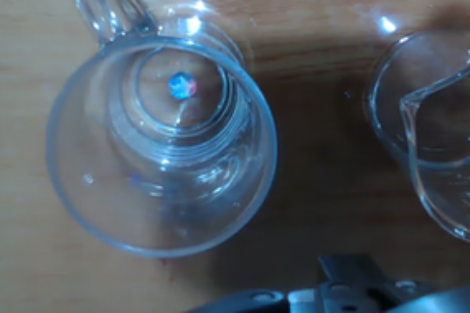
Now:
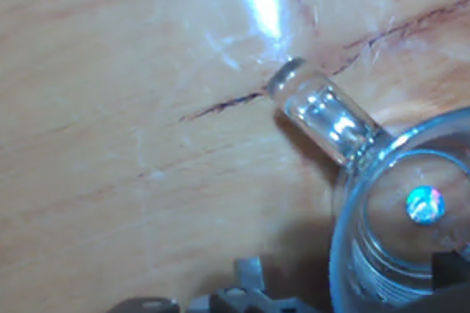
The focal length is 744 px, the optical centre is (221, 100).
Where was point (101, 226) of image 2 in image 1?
out of view
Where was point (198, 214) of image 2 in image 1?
[12, 40]
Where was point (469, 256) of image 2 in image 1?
[202, 130]
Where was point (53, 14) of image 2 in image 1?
out of view
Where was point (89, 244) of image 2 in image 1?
out of view
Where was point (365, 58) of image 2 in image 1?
out of view
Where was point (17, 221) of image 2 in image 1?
out of view
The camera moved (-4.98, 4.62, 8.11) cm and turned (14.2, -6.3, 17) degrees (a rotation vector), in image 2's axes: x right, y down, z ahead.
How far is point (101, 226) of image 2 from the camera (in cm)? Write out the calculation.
Same point in image 1: out of view, so can't triangulate
Estimated depth ≈ 33.8 cm
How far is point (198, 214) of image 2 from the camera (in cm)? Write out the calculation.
Same point in image 1: (12, 40)
Lens distortion: small
Without the rotation = (12, 40) rotated by (-14.2, 6.3, -17) degrees = (113, 274)
Disparity in x = 113 − 198 = -85 px
Pixels from centre = 113 − 221 = -108 px
Depth = (focal length × move right − pixels from centre × move ahead) / disparity = (744 × (-4.98) − (-108) × 8.11) / (-85) = (-3705.12 − (-875.88)) / (-85) = -2829.24 / (-85) = 33.3 cm
